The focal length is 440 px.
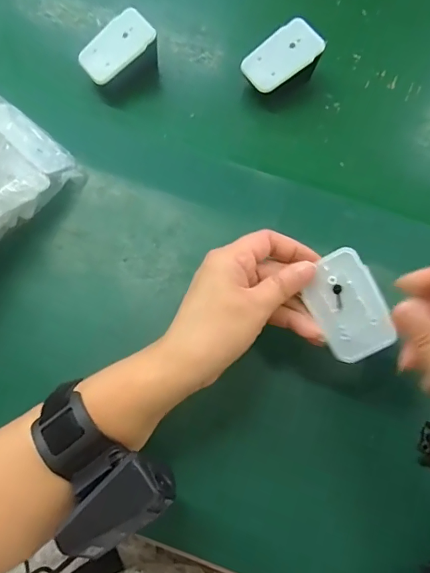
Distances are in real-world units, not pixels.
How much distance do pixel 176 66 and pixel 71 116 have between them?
11.1 centimetres

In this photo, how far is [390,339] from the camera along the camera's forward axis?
28.8cm

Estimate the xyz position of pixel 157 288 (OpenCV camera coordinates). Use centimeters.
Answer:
(-4.6, 0.2, 35.7)

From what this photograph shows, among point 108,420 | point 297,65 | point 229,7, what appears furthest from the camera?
point 229,7

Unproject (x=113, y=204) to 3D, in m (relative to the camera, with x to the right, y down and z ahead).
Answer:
(-0.085, -0.068, 0.372)

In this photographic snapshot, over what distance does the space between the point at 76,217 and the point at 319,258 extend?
0.653 ft

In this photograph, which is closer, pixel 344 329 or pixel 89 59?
pixel 344 329

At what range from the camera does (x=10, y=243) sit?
1.120 feet

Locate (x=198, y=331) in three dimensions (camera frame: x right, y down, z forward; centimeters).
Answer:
(-1.0, 2.7, 26.0)

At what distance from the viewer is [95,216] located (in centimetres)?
36.6

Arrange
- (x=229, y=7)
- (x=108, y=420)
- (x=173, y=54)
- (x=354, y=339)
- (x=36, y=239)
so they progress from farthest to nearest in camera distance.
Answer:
1. (x=229, y=7)
2. (x=173, y=54)
3. (x=36, y=239)
4. (x=354, y=339)
5. (x=108, y=420)

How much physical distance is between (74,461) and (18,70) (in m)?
0.354

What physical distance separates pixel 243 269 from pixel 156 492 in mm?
138

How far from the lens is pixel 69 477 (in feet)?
0.851

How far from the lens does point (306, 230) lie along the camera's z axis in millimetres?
376

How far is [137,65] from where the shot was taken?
413mm

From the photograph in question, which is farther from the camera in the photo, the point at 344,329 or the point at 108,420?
the point at 344,329

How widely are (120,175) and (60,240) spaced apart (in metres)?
0.077

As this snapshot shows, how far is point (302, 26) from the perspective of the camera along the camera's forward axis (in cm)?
39.0

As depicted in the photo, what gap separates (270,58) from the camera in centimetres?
39.2

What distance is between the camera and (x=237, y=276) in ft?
0.898

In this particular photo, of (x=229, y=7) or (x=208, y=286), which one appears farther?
(x=229, y=7)

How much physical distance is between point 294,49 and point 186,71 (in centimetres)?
10.2
